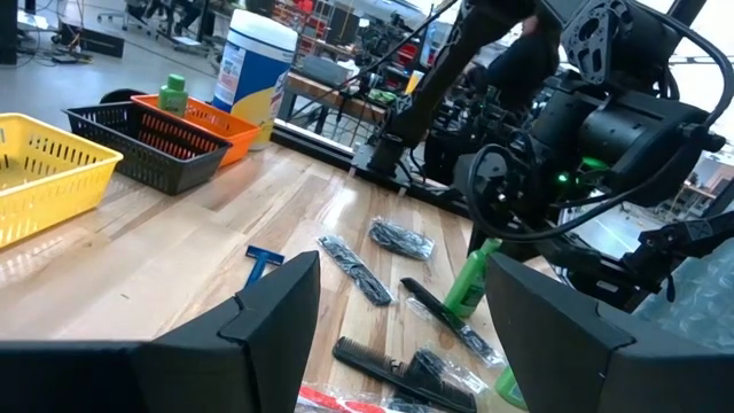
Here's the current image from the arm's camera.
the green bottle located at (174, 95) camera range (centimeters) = 52.3
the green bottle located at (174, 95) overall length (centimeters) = 5.3
